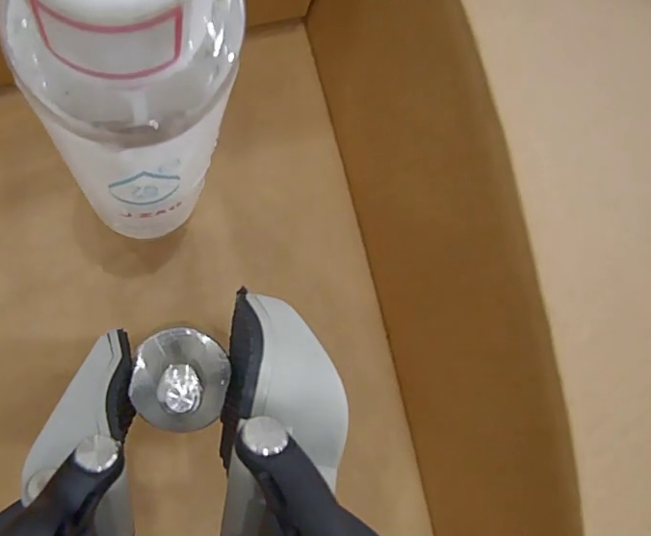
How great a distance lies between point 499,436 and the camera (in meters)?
0.143

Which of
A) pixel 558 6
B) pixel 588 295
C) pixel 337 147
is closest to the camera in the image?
pixel 588 295

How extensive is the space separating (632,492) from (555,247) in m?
0.071

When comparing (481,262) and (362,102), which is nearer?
(481,262)

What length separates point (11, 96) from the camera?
0.150 m

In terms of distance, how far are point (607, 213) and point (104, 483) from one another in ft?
0.492

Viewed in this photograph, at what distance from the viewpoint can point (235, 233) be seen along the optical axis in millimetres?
169

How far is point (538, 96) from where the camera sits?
0.458ft

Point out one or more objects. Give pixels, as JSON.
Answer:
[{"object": "upright clear bottle", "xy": [120, 65]}]

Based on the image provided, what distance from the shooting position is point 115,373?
0.321ft

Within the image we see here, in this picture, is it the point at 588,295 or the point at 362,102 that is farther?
the point at 362,102

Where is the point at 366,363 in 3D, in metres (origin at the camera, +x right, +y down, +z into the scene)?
(0.015, 0.036, 0.179)

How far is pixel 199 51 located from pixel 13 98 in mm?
123

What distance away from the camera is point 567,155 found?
0.469 feet

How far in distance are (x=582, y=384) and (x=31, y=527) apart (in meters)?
0.129

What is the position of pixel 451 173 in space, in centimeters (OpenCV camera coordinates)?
(3.3, -2.5, 14.0)

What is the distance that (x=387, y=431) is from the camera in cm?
17.9

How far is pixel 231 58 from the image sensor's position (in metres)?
0.080
